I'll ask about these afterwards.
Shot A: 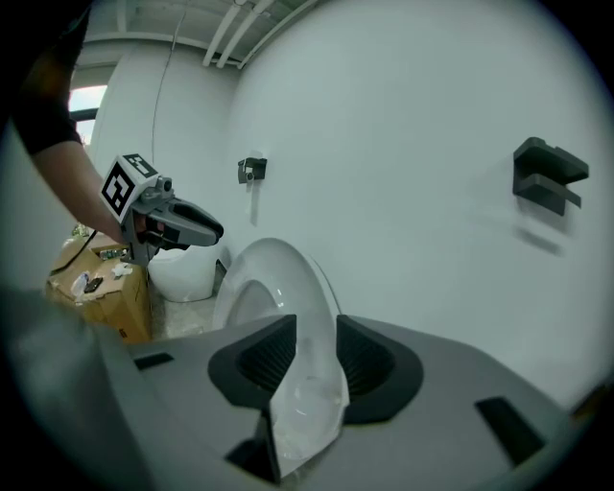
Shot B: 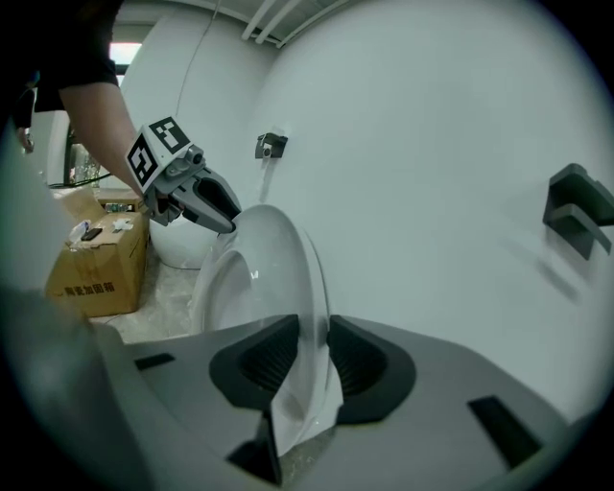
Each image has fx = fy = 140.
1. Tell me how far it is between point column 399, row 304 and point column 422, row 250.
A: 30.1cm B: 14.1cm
B
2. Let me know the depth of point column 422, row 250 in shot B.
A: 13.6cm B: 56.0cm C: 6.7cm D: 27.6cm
D
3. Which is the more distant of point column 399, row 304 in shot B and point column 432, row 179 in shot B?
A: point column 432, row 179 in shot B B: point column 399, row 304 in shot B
B
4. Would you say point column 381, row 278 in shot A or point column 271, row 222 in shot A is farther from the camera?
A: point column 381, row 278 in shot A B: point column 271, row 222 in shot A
B
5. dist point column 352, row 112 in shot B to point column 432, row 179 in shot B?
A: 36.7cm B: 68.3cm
A
